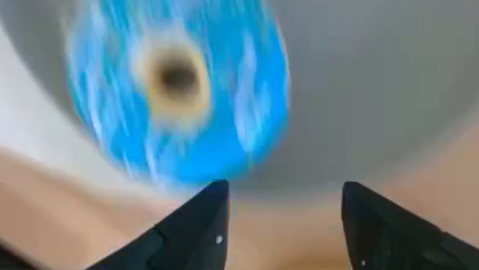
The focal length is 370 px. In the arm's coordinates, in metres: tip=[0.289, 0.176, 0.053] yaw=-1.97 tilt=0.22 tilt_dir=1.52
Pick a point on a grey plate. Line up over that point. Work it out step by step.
Grey plate: at (426, 29)
Spot straight below the gripper: (308, 122)
Error right in the image ≈ 0.040 m
Error up in the image ≈ 0.041 m
Image right, in the arm's axes = (cos(yaw), sin(yaw)) = (cos(-1.97), sin(-1.97)) = (-0.389, -0.921)
Image up, in the arm's axes = (-sin(yaw), cos(yaw)) = (0.921, -0.389)
Move = error right * image right + error up * image up = 0.040 * (-0.389, -0.921) + 0.041 * (0.921, -0.389) = (0.022, -0.053) m
Target = tip + move = (0.289, 0.176) + (0.022, -0.053) = (0.311, 0.123) m
Distance to move = sqrt(0.022^2 + (-0.053)^2) = 0.057 m
Already lined up (within 0.02 m)? 0.057 >= 0.02, so no
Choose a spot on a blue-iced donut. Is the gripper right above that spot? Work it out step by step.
Blue-iced donut: at (175, 80)
Spot straight below the gripper: (308, 122)
Error right in the image ≈ -0.044 m
Error up in the image ≈ 0.025 m
Image right, in the arm's axes = (cos(yaw), sin(yaw)) = (cos(-1.97), sin(-1.97)) = (-0.389, -0.921)
Image up, in the arm's axes = (-sin(yaw), cos(yaw)) = (0.921, -0.389)
Move = error right * image right + error up * image up = -0.044 * (-0.389, -0.921) + 0.025 * (0.921, -0.389) = (0.040, 0.031) m
Target = tip + move = (0.289, 0.176) + (0.040, 0.031) = (0.329, 0.207) m
Distance to move = sqrt(0.040^2 + 0.031^2) = 0.051 m
Lined up (within 0.02 m)? 0.051 >= 0.02, so no
